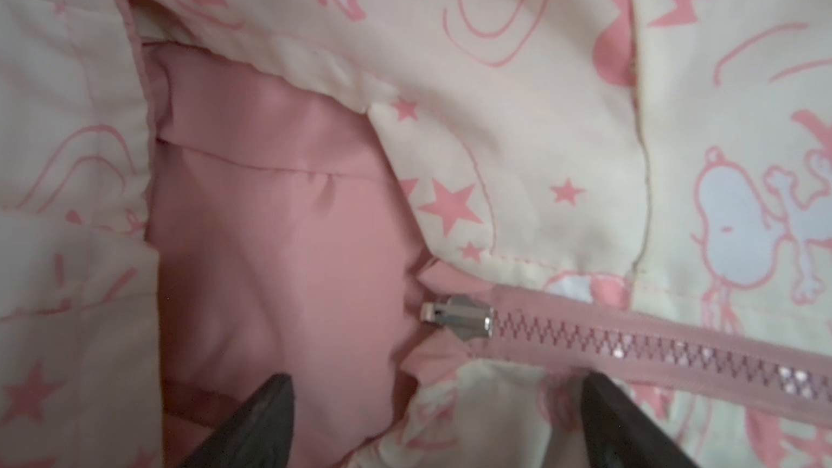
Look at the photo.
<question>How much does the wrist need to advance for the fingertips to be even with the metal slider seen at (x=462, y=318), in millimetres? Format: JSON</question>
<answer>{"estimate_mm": 10}</answer>
